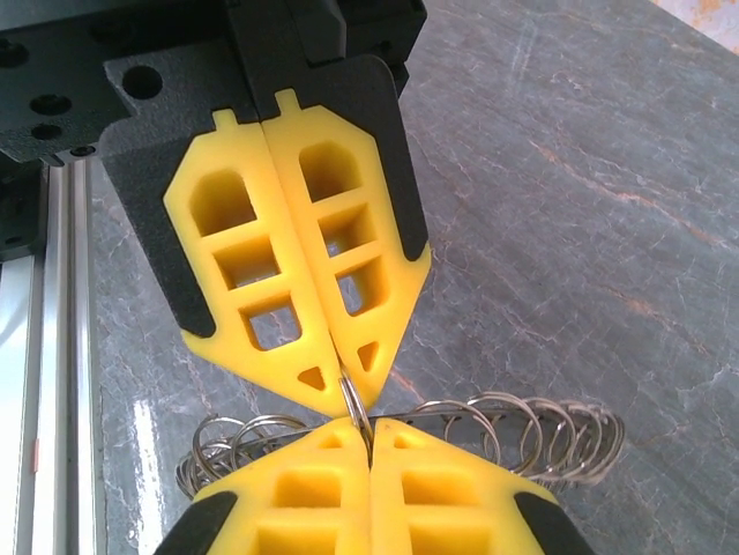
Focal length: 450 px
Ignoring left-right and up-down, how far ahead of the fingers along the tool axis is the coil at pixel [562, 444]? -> 4.9 in from the fingertips.
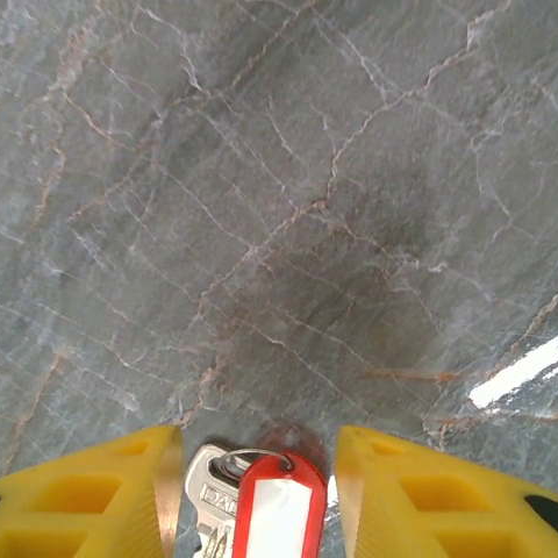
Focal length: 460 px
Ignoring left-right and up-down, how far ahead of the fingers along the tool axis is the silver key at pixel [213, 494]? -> 0.6 in from the fingertips.
